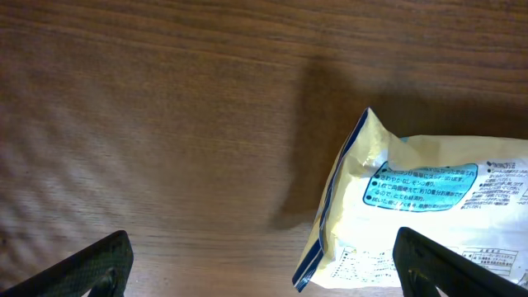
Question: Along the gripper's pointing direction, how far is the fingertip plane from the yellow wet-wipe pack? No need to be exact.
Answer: Roughly 6 cm

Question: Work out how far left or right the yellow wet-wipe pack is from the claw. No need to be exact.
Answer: Right by 10 cm

